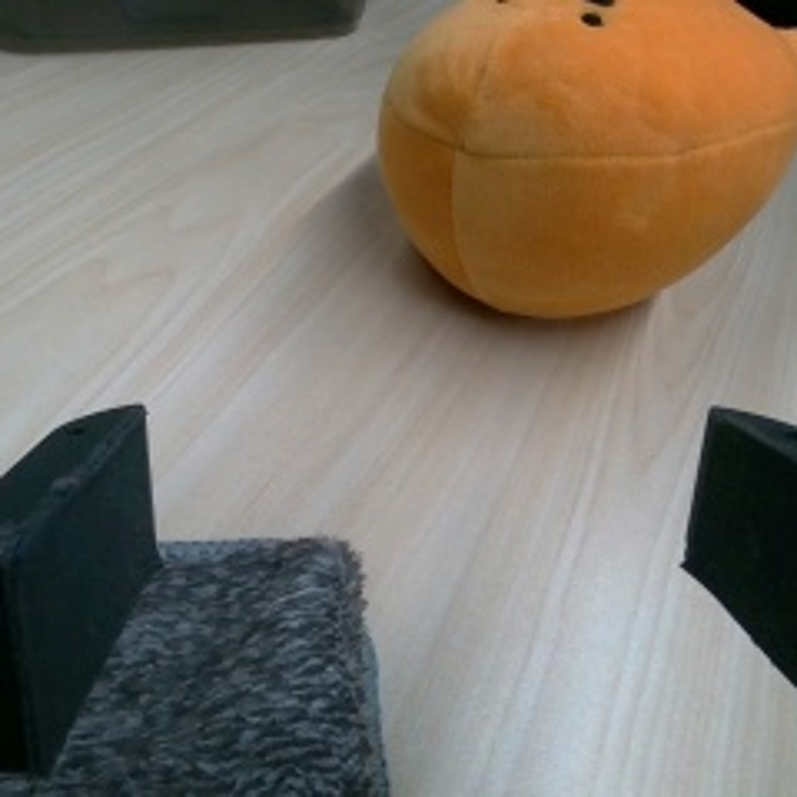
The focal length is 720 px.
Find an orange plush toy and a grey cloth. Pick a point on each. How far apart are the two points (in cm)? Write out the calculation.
Orange plush toy: pixel (592, 151), depth: about 18.9 cm
Grey cloth: pixel (224, 699), depth: about 13.6 cm
Offset in the image plane: about 15.0 cm
Depth offset = 18.9 - 13.6 = 5.3 cm
Total distance = sqrt(offset in the image plane^2 + depth offset^2) = sqrt(15.0^2 + 5.3^2) = 15.9 cm
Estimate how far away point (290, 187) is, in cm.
28.9
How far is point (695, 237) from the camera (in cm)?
21.0
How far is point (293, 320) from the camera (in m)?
0.241
